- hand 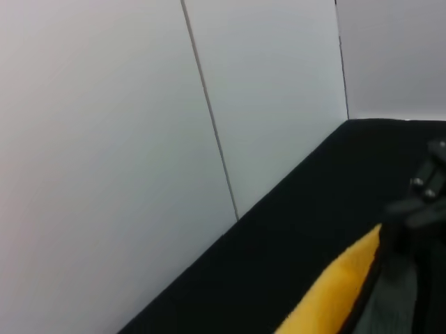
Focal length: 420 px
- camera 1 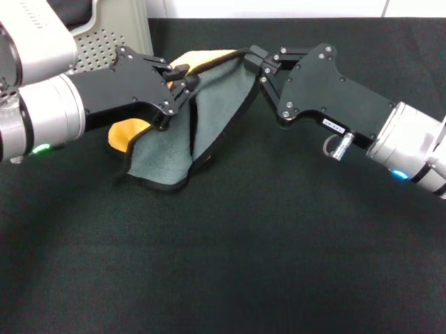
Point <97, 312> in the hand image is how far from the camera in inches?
17.8 inches
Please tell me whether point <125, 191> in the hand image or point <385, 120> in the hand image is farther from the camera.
Point <385, 120> in the hand image
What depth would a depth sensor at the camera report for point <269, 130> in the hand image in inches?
25.0 inches
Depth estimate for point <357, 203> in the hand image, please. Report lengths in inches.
23.0 inches
